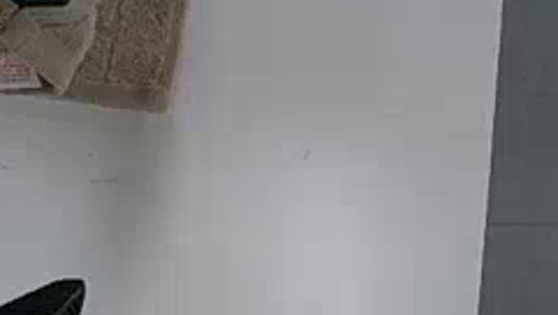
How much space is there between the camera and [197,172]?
0.873ft

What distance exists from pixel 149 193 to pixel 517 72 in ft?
5.175

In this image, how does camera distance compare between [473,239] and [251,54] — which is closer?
[251,54]

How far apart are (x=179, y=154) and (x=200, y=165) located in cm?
1.3

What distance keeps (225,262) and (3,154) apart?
0.122 m

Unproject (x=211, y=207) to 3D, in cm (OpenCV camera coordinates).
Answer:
(-3.6, 2.7, 27.0)

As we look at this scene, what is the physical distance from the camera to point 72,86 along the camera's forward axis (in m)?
0.227

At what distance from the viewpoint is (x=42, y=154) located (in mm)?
232

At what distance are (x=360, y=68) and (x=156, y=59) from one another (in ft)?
0.420

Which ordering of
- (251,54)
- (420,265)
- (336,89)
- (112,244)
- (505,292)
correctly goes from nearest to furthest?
(112,244)
(251,54)
(336,89)
(420,265)
(505,292)

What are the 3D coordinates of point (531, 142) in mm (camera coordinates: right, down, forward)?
(819, -49, 1617)

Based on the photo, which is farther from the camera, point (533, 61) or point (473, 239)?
point (533, 61)

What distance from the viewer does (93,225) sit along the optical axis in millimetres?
243

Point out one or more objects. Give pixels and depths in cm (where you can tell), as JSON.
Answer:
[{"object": "towel", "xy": [149, 24], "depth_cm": 24.1}, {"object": "small white label", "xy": [8, 72]}]

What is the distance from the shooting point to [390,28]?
1.048 feet

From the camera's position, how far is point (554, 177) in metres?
1.680

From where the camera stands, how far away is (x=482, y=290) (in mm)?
1544

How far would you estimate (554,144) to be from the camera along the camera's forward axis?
5.487ft
